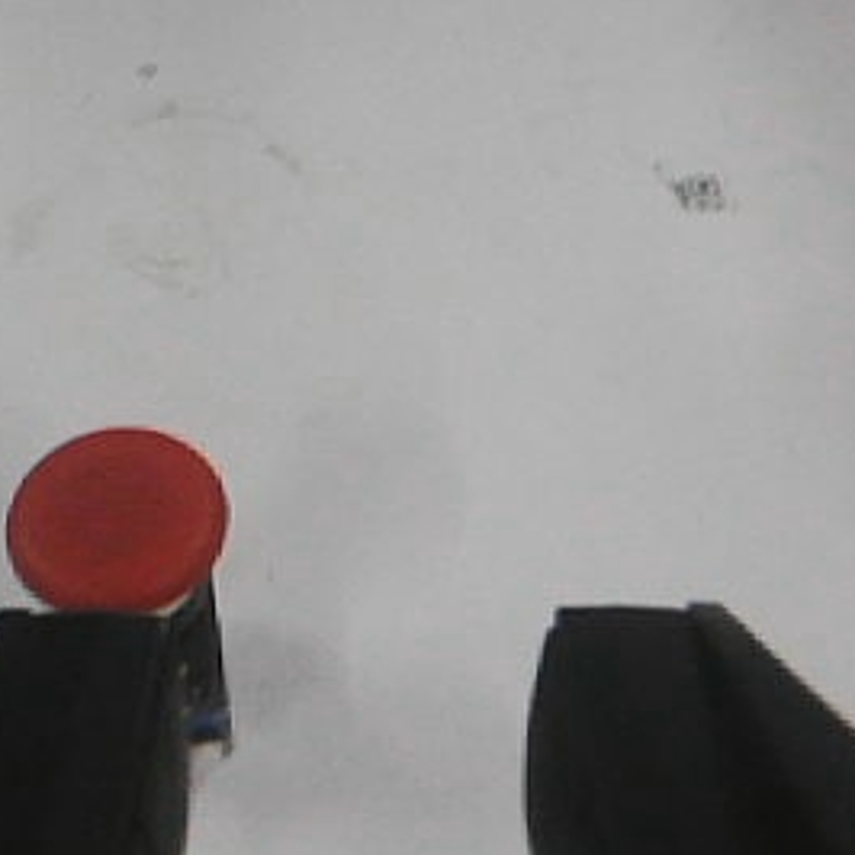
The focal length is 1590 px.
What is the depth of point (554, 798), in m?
0.100
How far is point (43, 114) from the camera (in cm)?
44.8
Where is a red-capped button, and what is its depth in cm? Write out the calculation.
Position in the image: (120, 515)
Edge pixels: (8, 520), (229, 520)
Size in the image = 229 - 8 = 221 px
Physical size: about 3.8 cm
Distance = focal length * physical size / size in the image = 1590 * 3.8 / 221 = 27.3 cm
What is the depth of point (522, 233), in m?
0.424
